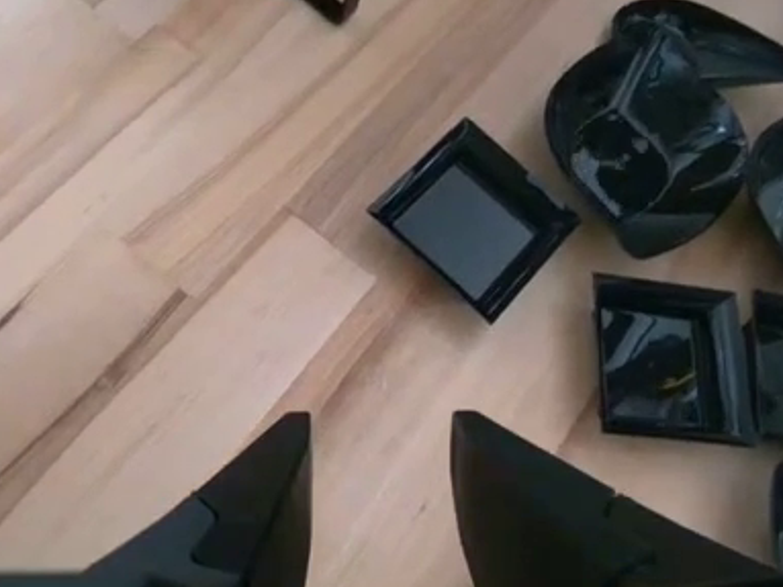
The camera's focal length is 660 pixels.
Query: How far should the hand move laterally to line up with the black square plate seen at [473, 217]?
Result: 1.8 inches right
